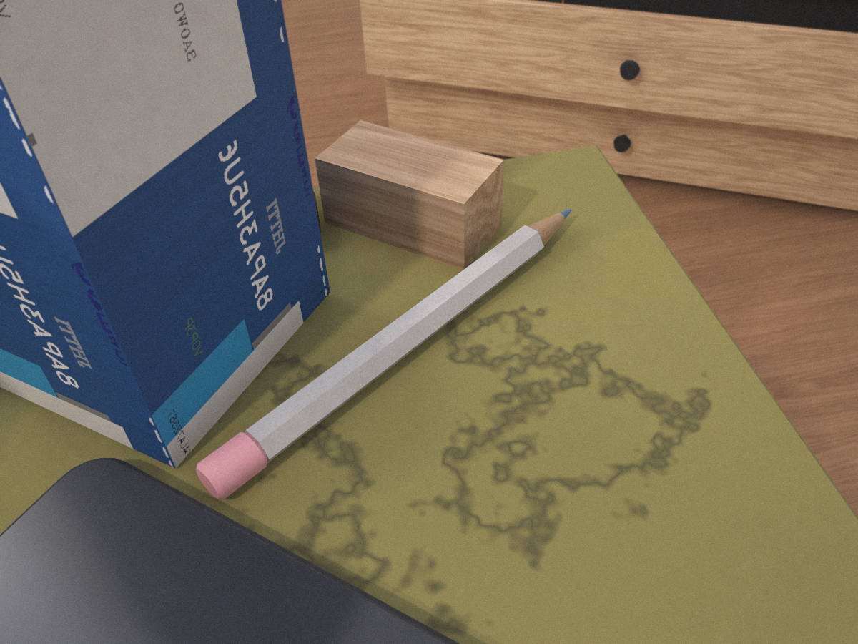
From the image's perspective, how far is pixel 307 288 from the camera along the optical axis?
8.95 inches

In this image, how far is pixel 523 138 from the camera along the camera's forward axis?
132.3cm

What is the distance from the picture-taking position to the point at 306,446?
7.87 inches

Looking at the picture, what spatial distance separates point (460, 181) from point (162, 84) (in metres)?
0.105

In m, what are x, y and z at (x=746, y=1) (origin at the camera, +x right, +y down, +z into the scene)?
(0.494, -0.498, 1.211)

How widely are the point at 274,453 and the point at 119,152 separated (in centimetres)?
8.0

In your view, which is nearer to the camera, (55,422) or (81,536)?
(81,536)

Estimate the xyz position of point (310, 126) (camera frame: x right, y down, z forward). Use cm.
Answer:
(-22.7, -37.4, 148.9)

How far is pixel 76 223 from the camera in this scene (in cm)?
14.4

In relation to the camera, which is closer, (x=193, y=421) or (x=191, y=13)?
(x=191, y=13)

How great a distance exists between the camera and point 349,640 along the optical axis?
0.508ft

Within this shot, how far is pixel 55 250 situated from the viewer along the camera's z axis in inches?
5.92

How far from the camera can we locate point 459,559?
6.91 inches

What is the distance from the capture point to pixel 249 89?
0.177 m

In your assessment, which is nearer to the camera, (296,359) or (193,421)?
(193,421)

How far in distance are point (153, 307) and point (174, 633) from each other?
68 mm

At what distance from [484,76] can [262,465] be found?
3.576ft
